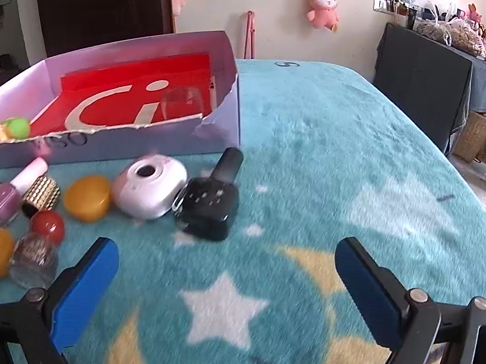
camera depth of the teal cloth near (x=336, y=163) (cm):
20.2
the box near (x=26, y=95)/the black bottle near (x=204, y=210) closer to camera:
black bottle
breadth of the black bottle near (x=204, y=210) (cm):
3.3
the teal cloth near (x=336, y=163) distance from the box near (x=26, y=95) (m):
0.417
